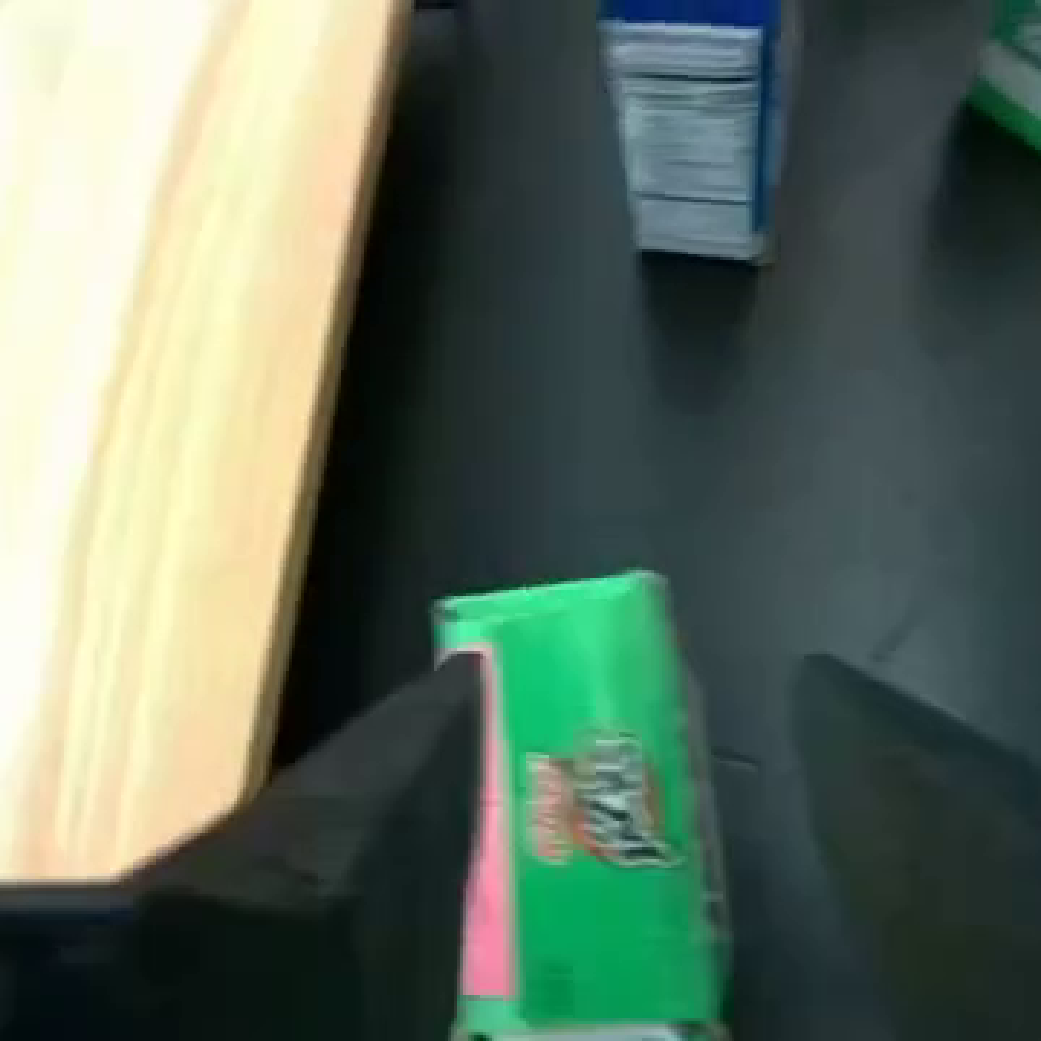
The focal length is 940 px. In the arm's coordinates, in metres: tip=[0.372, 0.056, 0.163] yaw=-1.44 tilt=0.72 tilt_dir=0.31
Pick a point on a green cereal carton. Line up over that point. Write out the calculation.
Green cereal carton: at (597, 938)
Spot straight below the gripper: (663, 738)
Error right in the image ≈ -0.011 m
Error up in the image ≈ -0.029 m
Image right, in the arm's axes = (cos(yaw), sin(yaw)) = (cos(-1.44), sin(-1.44)) = (0.130, -0.991)
Image up, in the arm's axes = (-sin(yaw), cos(yaw)) = (0.991, 0.130)
Move = error right * image right + error up * image up = -0.011 * (0.130, -0.991) + (-0.029) * (0.991, 0.130) = (-0.030, 0.007) m
Target = tip + move = (0.372, 0.056) + (-0.030, 0.007) = (0.342, 0.063) m
Length of the move = sqrt((-0.030)^2 + 0.007^2) = 0.031 m
Lined up already (within 0.02 m)? 0.031 >= 0.02, so no
